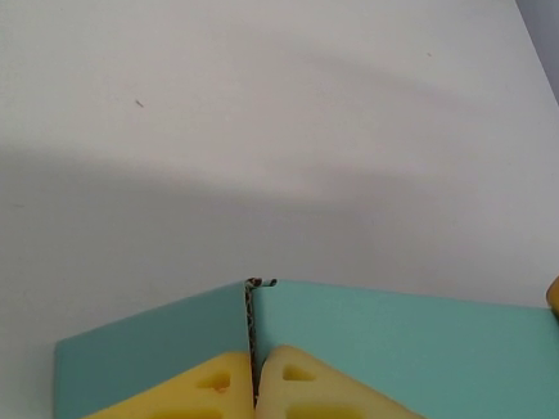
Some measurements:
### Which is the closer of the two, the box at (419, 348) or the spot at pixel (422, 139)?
box at (419, 348)

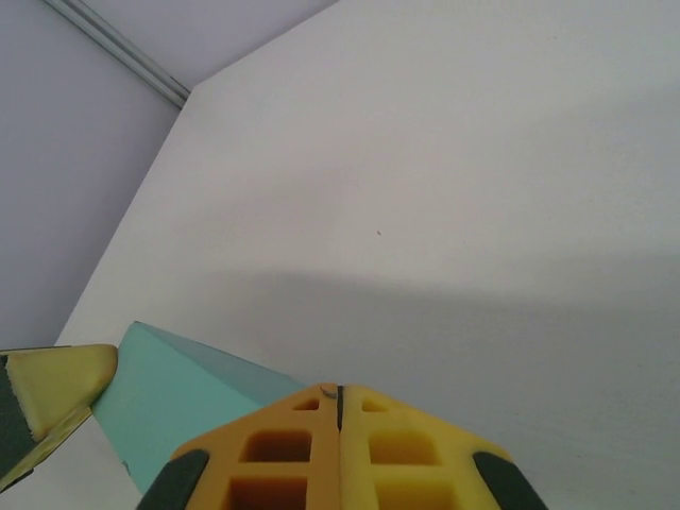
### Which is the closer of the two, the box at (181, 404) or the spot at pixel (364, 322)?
box at (181, 404)

